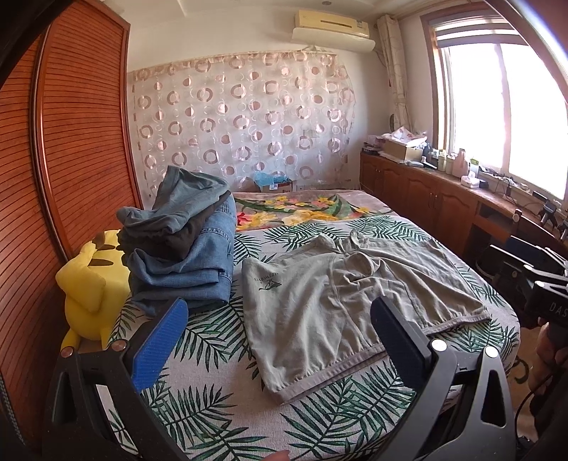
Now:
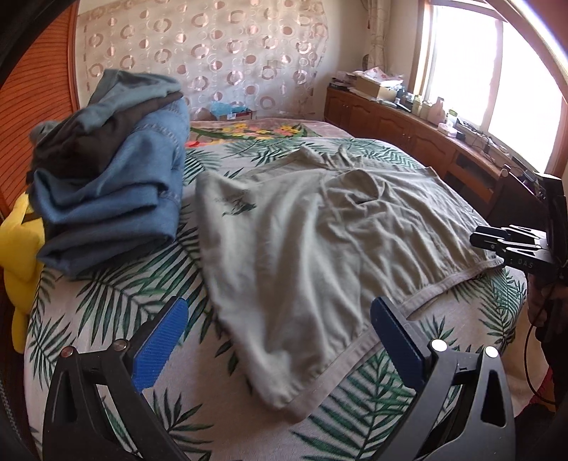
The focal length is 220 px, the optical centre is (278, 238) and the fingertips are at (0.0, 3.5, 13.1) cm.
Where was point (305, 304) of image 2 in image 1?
[299, 343]
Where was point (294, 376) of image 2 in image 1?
[285, 379]
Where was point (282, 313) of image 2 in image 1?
[286, 347]
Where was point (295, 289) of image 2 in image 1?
[295, 334]
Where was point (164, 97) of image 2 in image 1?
[218, 201]
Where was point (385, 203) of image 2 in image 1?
[375, 278]
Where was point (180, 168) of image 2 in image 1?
[231, 253]
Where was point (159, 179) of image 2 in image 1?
[219, 266]
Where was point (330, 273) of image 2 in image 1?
[321, 328]
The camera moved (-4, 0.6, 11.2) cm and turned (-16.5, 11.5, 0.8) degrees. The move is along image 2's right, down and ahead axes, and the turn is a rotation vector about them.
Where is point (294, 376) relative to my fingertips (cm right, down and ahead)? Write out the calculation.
Same point in image 1: (285, 379)
Lens distortion: too large to triangulate
Depth by eye ≈ 10.4 cm
Right of the camera ≈ 0.9 cm
Down from the camera ≈ 7.6 cm
Offset = (right, down, depth) − fingertips = (0.9, 7.6, 10.4) − (0.0, 3.5, 13.1) = (0.9, 4.1, -2.7) cm
Would the fingertips close on that exact spot? no
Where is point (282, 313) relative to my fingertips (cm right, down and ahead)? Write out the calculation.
Same point in image 1: (286, 347)
Lens distortion: small
With the camera's turn undone = (286, 347) rotated by (16.5, -11.5, -0.8) degrees = (244, 277)
Parallax in x = 244 − 282 = -38 px
Pixels from centre = 244 − 278 = -34 px
Depth = (focal length × move right − pixels from centre × move ahead) ÷ parallax = (220 × (-4) − (-34) × 11.2) ÷ (-38) = (-880 − (-380.8)) ÷ (-38) = -499.2 ÷ (-38) = 13.1 cm
Right of the camera = (x − centre x) × depth ÷ focal length = (282 − 278) × 13.1 ÷ 220 = 0.2 cm
Down from the camera = (y − centre y) × depth ÷ focal length = (313 − 238) × 13.1 ÷ 220 = 4.5 cm
Offset = (right, down, depth) − fingertips = (0.2, 4.5, 13.1) − (0.0, 3.5, 13.1) = (0.2, 1.0, 0.0) cm
Would the fingertips close on that exact spot? maybe
